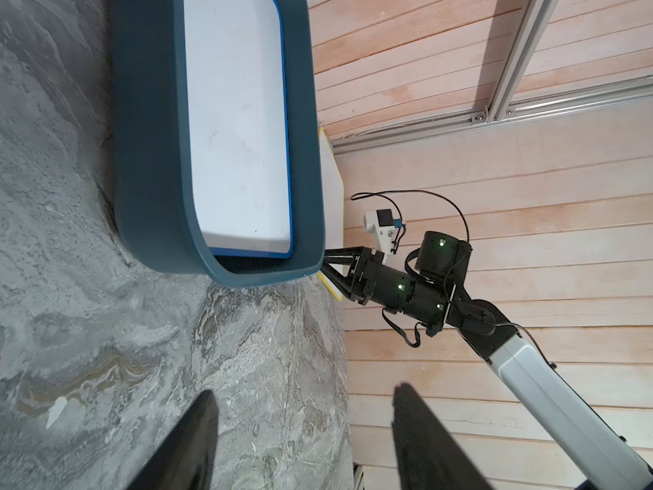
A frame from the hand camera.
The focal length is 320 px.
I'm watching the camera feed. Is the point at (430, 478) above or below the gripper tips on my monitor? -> below
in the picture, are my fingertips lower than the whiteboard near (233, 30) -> yes
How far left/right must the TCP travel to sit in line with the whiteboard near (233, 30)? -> left: 7.2 cm
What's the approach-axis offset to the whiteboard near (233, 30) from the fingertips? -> 29.7 cm
